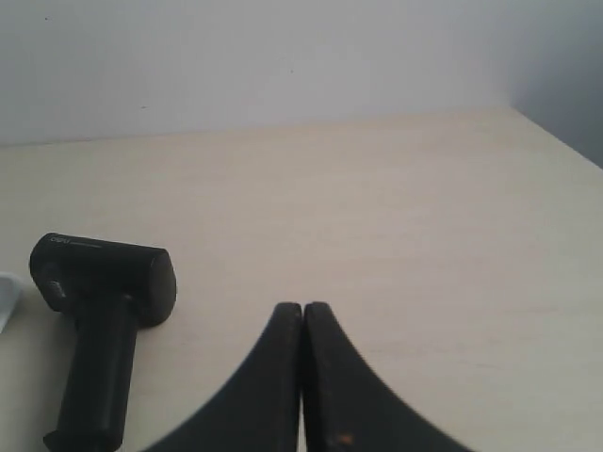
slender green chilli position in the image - not in frame
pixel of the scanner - (99, 312)
